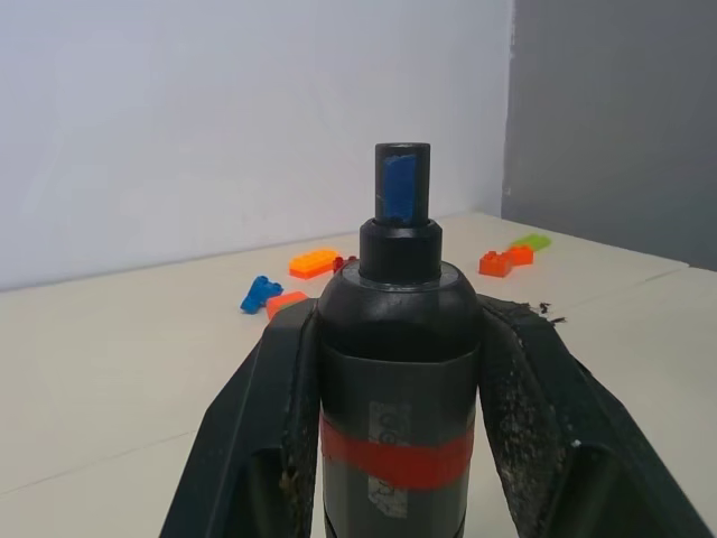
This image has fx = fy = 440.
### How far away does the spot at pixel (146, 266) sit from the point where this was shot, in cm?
59 centimetres

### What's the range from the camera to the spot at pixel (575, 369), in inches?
3 inches

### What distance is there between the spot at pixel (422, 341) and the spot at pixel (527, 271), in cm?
49 centimetres

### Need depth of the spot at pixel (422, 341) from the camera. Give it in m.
0.08 metres

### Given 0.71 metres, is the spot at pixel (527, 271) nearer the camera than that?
yep

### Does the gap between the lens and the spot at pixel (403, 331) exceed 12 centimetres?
nope

